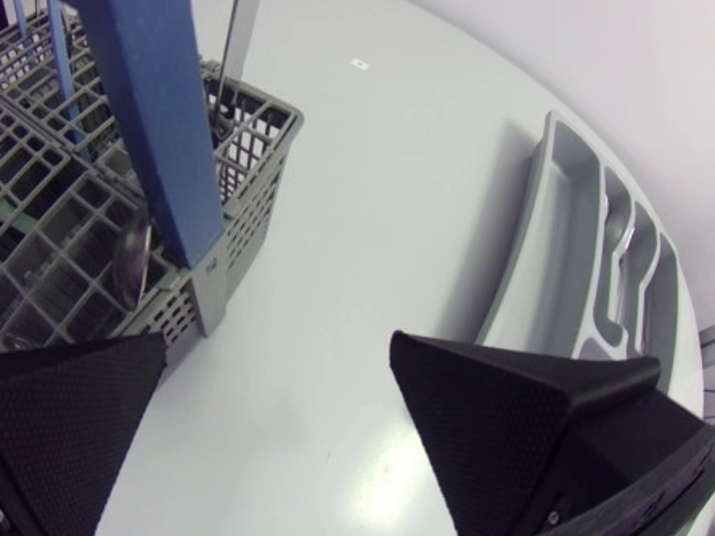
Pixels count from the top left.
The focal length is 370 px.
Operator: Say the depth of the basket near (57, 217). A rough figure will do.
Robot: 10 cm
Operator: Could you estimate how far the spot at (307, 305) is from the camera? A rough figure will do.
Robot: 24 cm
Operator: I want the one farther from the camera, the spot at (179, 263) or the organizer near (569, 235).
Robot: the organizer near (569, 235)
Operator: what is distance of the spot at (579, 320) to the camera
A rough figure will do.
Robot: 27 cm
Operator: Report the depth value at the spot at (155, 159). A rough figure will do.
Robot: 6 cm
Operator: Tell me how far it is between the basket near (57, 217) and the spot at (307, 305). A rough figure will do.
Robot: 17 cm
